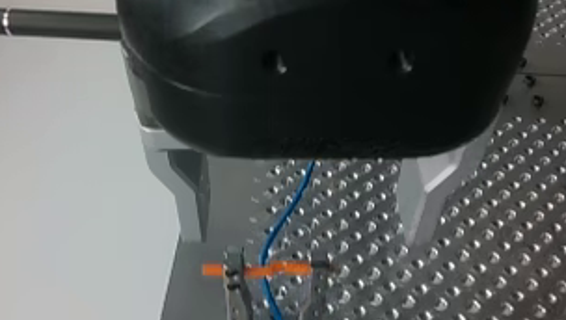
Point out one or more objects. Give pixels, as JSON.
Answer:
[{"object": "small orange-barred clip", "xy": [259, 270]}]

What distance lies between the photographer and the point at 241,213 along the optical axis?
1.320 ft

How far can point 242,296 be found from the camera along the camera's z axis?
177 millimetres

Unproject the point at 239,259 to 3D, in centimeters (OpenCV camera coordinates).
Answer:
(-1.3, 3.0, 16.7)

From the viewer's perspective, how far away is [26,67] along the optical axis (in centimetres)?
152.3

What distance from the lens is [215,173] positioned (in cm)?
43.3

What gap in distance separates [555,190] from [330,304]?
0.202 meters

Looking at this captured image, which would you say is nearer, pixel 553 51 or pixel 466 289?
pixel 466 289

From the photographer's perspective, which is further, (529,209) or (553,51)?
(553,51)

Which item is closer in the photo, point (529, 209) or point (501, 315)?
point (501, 315)

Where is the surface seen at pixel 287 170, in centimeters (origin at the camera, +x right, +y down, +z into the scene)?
(0.4, 0.8, 43.6)

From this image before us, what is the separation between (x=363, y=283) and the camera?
0.361 m

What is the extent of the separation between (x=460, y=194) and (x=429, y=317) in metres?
0.112

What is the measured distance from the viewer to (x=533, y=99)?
50.7 cm

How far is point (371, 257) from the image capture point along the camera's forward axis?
0.376m

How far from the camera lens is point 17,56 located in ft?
5.136

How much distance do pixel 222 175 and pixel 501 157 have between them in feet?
0.722

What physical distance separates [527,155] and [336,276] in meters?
0.200
